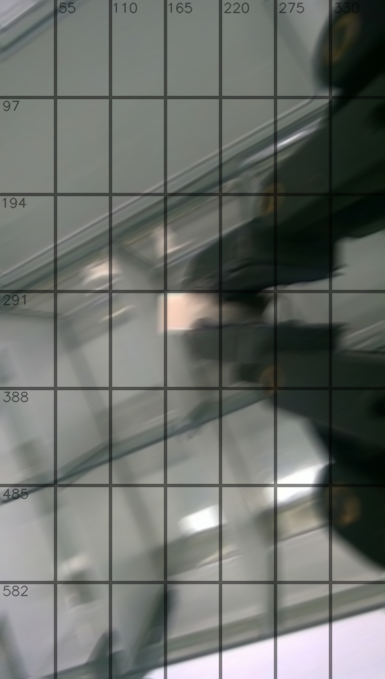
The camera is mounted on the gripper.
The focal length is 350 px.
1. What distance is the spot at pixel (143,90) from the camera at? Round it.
The picture puts the spot at pixel (143,90) at a depth of 0.15 meters.
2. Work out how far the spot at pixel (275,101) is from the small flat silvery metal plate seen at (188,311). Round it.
Straight-line distance, the spot at pixel (275,101) to the small flat silvery metal plate seen at (188,311): 0.10 meters.
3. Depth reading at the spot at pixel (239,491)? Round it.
Looking through the camera, the spot at pixel (239,491) is about 0.13 meters away.
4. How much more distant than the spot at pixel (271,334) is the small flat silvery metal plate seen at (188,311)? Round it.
The distance from the camera to the small flat silvery metal plate seen at (188,311) exceeds that to the spot at pixel (271,334) by 0.03 meters.
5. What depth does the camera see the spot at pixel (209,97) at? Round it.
The camera's distance to the spot at pixel (209,97) comes out to 0.15 meters.
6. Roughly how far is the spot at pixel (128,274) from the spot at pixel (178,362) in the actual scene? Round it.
The real-world distance between the spot at pixel (128,274) and the spot at pixel (178,362) is approximately 0.04 meters.
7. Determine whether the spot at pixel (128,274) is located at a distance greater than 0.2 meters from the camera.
no
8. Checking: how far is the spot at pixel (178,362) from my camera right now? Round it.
The camera sees the spot at pixel (178,362) at a depth of 0.13 meters.
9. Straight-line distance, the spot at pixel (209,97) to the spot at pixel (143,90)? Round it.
A string stretched from the spot at pixel (209,97) to the spot at pixel (143,90) would measure 0.03 meters.
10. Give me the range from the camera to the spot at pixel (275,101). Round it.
The spot at pixel (275,101) is at a depth of 0.14 meters.
